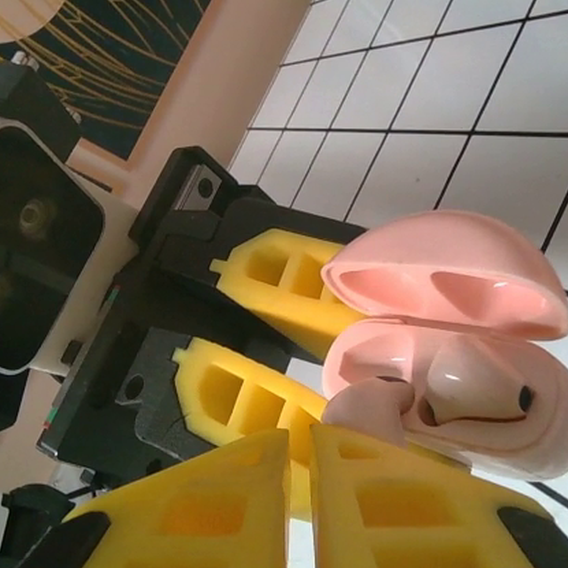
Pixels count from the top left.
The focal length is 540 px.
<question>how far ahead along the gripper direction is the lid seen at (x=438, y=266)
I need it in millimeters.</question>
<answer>13 mm</answer>
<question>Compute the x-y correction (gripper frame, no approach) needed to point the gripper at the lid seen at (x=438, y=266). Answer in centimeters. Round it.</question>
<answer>2 cm to the right and 3 cm up</answer>
